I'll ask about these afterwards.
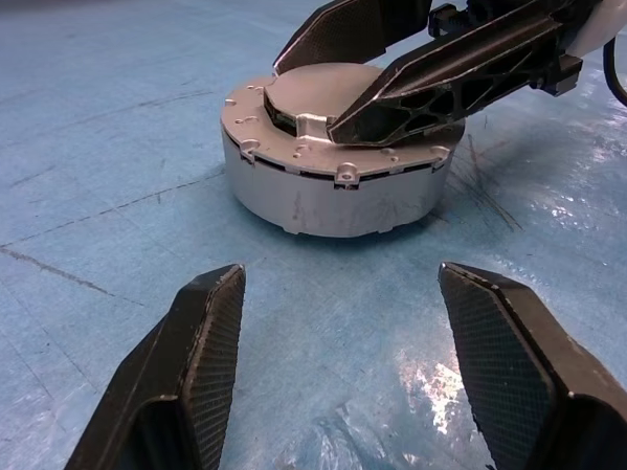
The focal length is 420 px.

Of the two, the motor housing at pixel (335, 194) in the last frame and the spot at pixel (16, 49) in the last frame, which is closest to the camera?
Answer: motor housing at pixel (335, 194) in the last frame
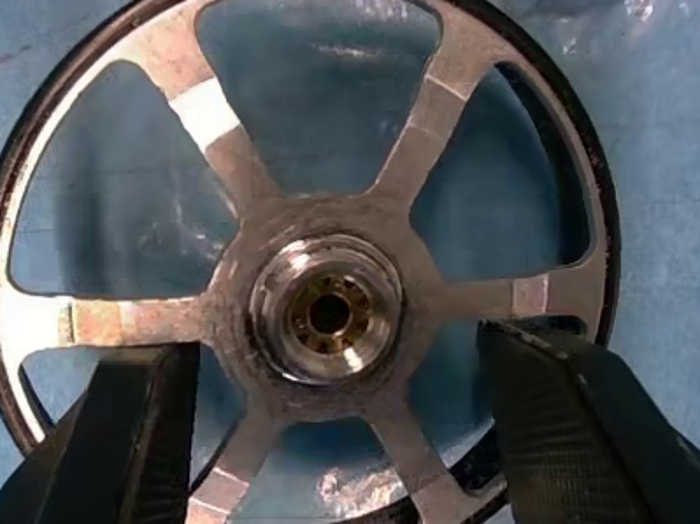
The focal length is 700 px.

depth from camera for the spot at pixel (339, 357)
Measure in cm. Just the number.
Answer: 9.6
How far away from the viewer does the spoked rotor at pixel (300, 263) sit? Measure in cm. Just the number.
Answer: 9.3
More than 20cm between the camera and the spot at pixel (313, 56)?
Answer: No.
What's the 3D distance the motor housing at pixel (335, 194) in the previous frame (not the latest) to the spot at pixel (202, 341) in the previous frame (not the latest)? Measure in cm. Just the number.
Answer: 7.8
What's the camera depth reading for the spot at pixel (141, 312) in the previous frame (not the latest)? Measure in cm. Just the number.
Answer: 12.9
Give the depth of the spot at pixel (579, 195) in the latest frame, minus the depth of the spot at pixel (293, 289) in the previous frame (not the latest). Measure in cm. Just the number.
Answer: -3.3
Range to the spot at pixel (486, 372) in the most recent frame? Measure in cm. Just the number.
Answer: 10.9
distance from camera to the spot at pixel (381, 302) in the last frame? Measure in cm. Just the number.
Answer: 9.6
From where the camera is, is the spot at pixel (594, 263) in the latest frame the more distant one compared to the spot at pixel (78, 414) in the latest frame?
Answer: Yes.
